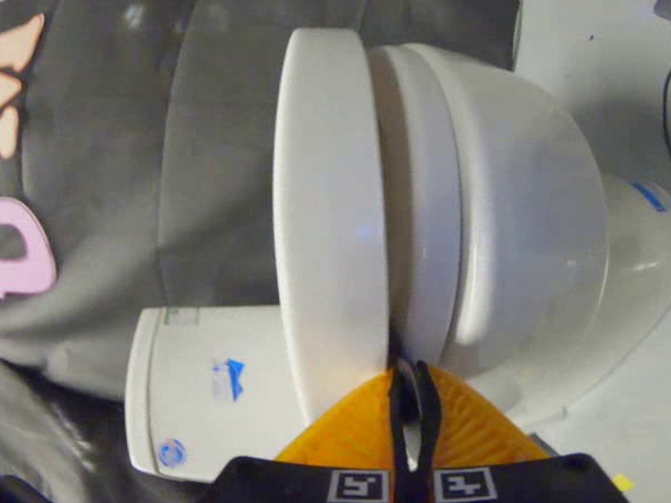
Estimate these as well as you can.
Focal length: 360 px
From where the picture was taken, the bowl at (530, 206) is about 122 mm away.
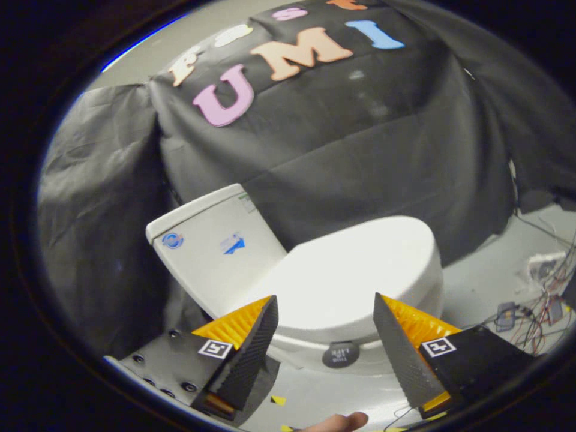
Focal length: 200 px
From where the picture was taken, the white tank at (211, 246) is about 481 mm away.
